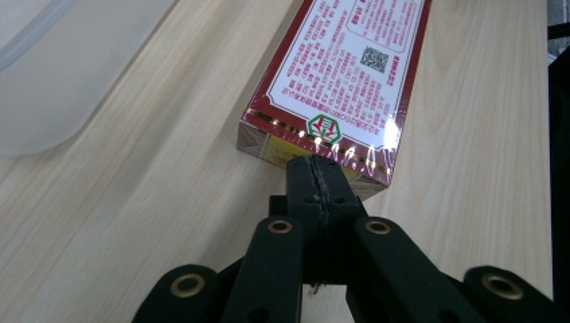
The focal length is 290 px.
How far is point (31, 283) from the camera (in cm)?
9.5
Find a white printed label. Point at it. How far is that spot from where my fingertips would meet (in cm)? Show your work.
Where the fingertips would meet: at (309, 181), depth ≈ 11.4 cm
White printed label: at (340, 74), depth ≈ 12.0 cm
Forward = object depth − fingertip depth = 12.0 − 11.4 = 0.6 cm
Right of the fingertips ≈ 1.3 cm
Down from the fingertips ≈ -4.3 cm
Total distance = √(forward² + right² + down²) = √(0.6² + 1.3² + (-4.3)²) = 4.5 cm
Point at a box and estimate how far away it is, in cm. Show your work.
Location: (327, 108)
Edge pixels: (265, 69), (408, 102)
Apparent span = √((408 − 265)² + (102 − 69)²) = 147 px
True span ≈ 6.1 cm
Distance = focal length × true span / apparent span = 290 × 6.1 / 147 = 12.0 cm
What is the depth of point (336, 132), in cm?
10.9
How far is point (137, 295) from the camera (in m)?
0.100
